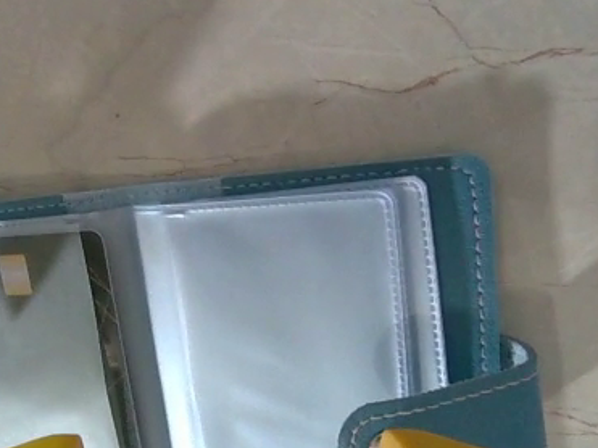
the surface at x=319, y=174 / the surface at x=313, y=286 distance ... 1 inch
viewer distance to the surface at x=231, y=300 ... 6 inches
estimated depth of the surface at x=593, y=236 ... 5 inches
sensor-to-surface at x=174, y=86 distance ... 6 inches
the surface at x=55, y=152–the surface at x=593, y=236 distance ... 5 inches
